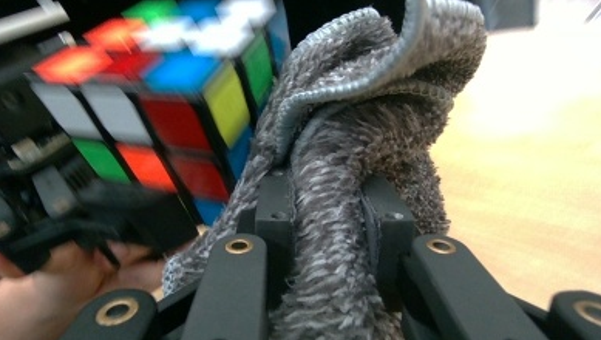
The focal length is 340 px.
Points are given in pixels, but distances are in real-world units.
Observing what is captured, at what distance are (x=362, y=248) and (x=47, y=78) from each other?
8.9 centimetres

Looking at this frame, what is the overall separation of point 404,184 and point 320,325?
51 millimetres

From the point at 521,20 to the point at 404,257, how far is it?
76.20 inches

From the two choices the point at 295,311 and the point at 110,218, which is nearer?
the point at 295,311

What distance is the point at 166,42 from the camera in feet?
0.291

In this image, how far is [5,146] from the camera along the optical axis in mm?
148

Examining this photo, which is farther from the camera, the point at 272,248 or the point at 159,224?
the point at 159,224

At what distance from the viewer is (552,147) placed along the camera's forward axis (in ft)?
0.946

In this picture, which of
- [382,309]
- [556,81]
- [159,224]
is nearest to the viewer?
[382,309]

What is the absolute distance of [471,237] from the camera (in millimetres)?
250

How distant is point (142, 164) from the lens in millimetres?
95

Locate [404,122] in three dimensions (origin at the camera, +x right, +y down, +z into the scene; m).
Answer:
(0.028, -0.013, 0.092)

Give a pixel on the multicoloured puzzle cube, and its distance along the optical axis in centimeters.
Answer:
(159, 104), 7.6 centimeters

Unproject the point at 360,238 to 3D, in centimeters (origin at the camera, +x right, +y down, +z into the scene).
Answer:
(1.4, 1.6, 7.8)

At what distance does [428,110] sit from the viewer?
3.70 inches

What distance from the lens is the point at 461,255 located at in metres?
0.068

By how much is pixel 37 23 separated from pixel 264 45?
0.405 ft

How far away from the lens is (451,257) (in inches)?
2.65
